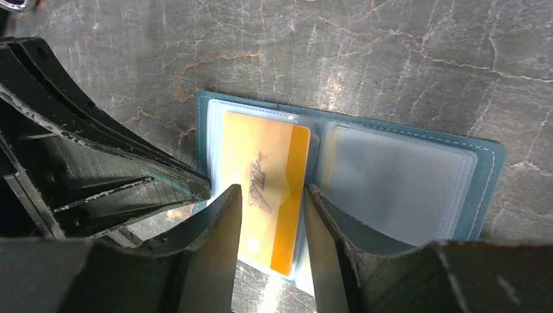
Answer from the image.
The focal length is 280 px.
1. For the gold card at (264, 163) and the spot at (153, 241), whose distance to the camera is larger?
The gold card at (264, 163).
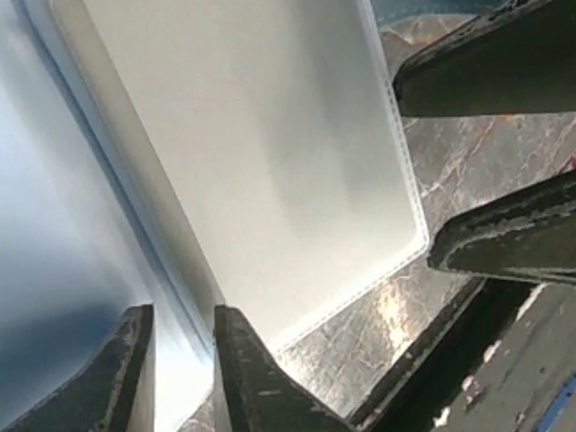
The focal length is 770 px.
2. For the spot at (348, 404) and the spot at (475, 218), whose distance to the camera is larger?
The spot at (348, 404).
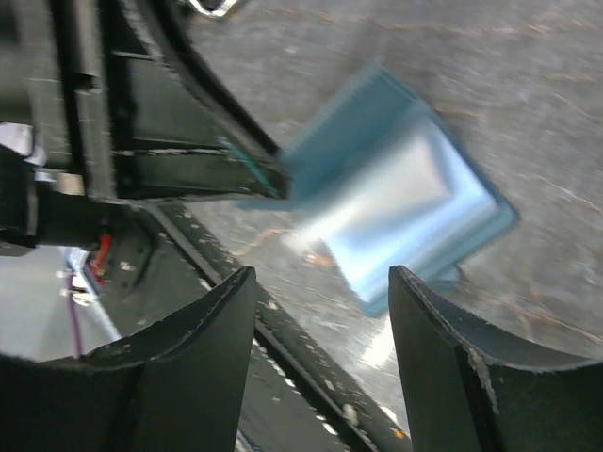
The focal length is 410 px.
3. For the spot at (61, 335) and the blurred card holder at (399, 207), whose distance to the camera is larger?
The spot at (61, 335).
